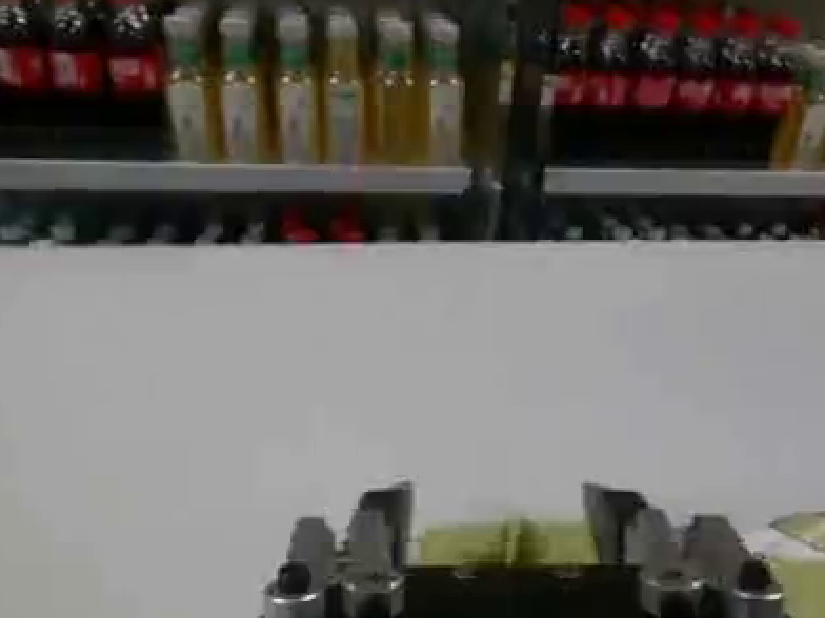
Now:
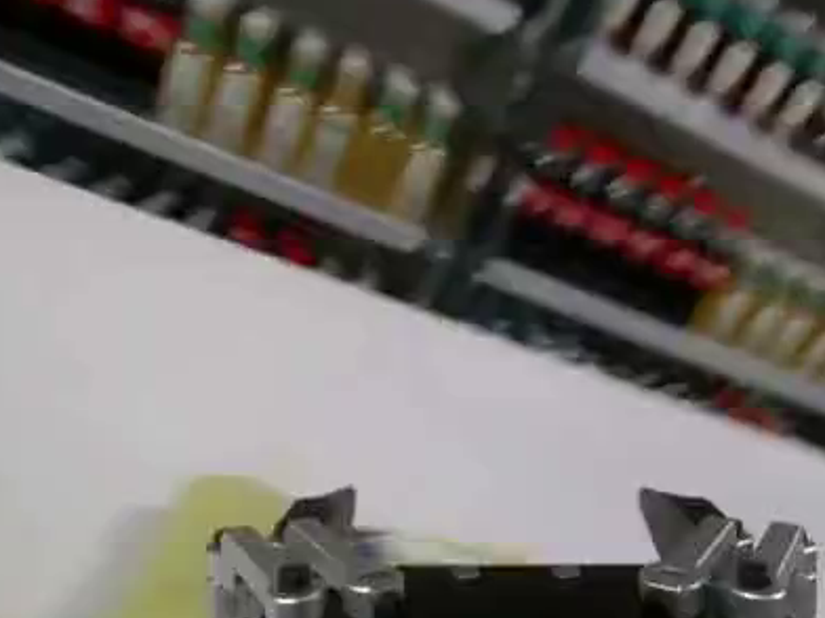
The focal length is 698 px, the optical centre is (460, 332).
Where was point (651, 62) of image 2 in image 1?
out of view
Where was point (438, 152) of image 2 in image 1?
[453, 82]
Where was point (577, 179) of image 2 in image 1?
[605, 53]
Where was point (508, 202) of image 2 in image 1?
[544, 105]
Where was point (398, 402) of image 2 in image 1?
[515, 345]
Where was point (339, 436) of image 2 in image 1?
[470, 400]
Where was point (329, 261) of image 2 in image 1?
[386, 231]
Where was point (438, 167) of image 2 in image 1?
[458, 97]
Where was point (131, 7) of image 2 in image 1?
[112, 57]
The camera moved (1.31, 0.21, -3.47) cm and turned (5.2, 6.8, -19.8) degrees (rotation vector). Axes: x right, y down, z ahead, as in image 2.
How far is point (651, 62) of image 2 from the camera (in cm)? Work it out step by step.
Same point in image 1: out of view, so can't triangulate
Estimated depth: about 112.1 cm
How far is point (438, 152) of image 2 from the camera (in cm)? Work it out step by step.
Same point in image 1: (453, 82)
Lens distortion: small
With the camera's turn undone = (453, 82) rotated by (-5.2, -6.8, 19.8) degrees = (445, 148)
Disparity in x = 445 - 438 = 7 px, too small to triangulate
Estimated depth: about 109.2 cm
